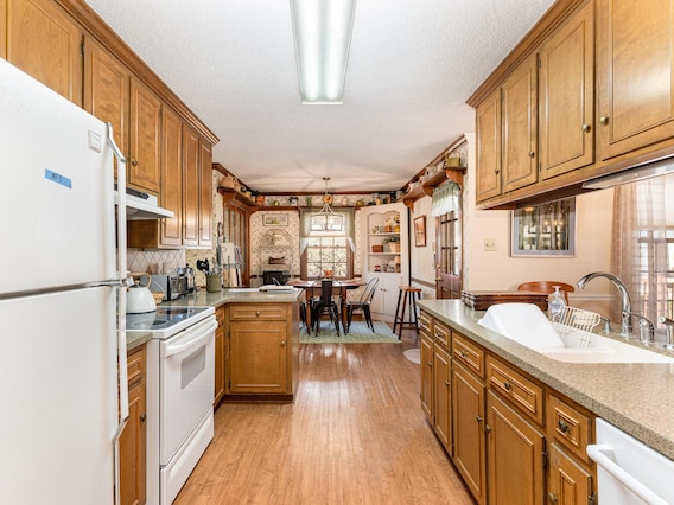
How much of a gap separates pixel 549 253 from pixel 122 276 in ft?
11.9

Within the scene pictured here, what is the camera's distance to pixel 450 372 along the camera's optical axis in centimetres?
199

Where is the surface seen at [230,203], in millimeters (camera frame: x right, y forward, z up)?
(-1687, 5275, 779)

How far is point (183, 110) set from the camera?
8.87 ft

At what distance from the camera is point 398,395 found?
3.07 meters

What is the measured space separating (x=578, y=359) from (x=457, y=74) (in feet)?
6.08

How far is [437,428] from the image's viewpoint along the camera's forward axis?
2242mm

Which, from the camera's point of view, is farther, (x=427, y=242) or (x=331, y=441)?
(x=427, y=242)

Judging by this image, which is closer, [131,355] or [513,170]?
[131,355]

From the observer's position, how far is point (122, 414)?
1.18 m

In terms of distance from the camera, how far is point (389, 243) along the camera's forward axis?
6557 mm

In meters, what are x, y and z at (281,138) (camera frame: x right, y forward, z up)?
(-0.58, 3.50, 1.20)

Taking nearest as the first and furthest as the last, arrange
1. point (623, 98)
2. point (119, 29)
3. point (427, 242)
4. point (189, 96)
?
point (623, 98), point (119, 29), point (189, 96), point (427, 242)

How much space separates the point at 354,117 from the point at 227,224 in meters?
2.94

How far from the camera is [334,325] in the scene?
5.93 meters

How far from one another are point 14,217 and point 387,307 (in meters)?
5.78

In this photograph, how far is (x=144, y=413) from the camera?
1.60m

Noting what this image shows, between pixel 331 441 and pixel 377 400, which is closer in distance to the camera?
pixel 331 441

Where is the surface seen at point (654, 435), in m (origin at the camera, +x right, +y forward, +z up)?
(0.69, 0.76, -0.40)

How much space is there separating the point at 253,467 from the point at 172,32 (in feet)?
8.35

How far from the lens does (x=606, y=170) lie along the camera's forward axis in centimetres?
141

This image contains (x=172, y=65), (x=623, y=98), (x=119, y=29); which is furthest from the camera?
(x=172, y=65)

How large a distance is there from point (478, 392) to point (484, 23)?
1.88 m
